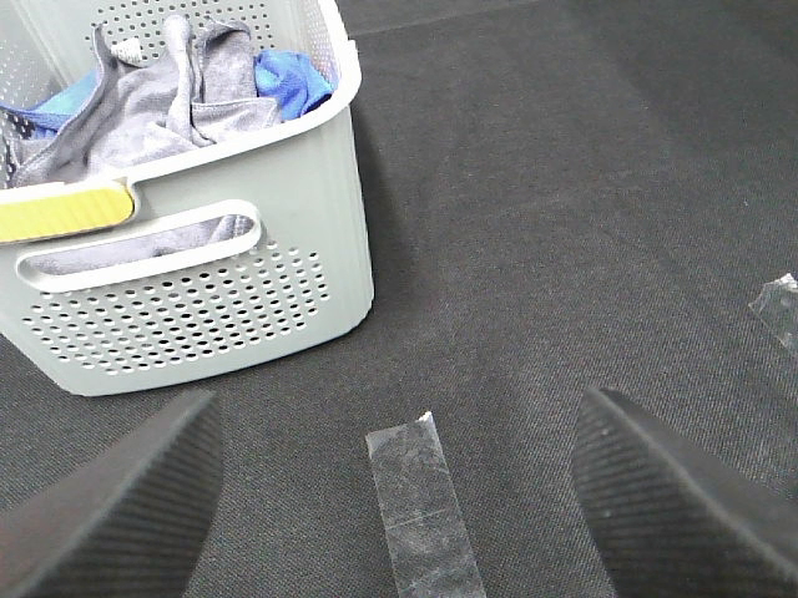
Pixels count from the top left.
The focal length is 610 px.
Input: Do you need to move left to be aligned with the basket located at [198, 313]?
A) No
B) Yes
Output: B
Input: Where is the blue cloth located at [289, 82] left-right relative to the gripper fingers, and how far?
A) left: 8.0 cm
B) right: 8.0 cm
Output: A
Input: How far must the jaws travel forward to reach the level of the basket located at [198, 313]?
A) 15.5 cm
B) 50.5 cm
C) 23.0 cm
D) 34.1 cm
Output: C
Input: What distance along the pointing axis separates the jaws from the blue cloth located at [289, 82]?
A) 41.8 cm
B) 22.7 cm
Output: A
